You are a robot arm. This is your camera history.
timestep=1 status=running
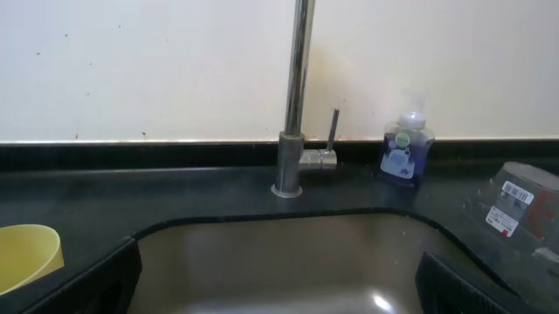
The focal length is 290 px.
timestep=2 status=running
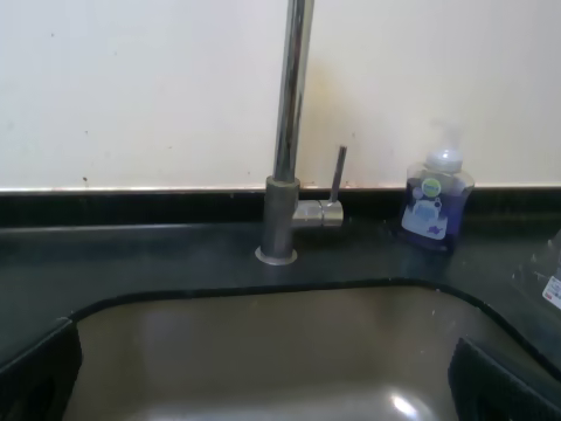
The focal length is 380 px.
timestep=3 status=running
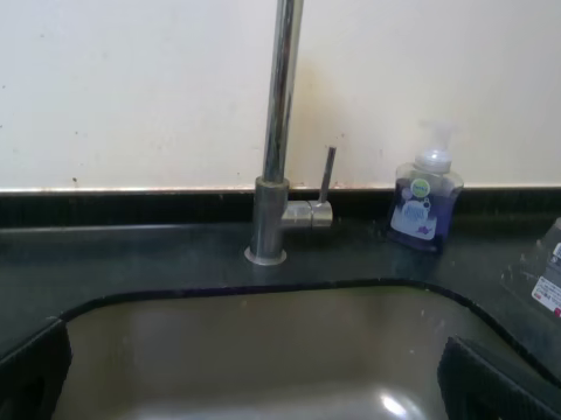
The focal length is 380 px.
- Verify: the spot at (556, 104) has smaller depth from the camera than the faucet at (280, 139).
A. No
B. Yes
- A.
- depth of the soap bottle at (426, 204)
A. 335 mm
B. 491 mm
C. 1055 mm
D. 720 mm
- B.
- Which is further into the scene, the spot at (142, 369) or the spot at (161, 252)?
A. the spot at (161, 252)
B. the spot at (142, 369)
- A.
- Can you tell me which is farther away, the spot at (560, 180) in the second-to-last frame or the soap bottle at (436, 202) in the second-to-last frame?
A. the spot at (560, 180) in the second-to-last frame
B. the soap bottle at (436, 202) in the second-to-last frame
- A.
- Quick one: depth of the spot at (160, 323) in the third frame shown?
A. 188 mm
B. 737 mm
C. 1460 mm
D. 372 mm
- D.
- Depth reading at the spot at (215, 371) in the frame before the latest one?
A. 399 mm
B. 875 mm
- A.
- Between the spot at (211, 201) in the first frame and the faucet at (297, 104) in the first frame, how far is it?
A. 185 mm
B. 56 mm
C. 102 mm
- A.
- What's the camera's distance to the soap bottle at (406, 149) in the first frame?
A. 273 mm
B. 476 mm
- B.
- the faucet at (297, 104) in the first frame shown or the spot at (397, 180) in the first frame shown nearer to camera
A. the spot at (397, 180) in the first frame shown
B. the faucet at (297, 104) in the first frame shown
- B.
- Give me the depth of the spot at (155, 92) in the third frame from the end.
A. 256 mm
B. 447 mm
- B.
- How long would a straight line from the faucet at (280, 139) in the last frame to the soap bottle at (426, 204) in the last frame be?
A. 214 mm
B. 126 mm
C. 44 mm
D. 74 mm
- A.
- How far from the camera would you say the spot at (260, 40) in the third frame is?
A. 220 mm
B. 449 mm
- B.
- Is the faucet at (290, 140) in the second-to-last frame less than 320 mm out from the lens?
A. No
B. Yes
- A.
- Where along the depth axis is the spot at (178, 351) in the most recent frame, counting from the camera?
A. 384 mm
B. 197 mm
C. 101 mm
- A.
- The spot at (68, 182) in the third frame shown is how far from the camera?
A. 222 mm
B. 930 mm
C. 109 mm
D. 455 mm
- D.
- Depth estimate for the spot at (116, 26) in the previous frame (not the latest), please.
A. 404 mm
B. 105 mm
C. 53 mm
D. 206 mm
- A.
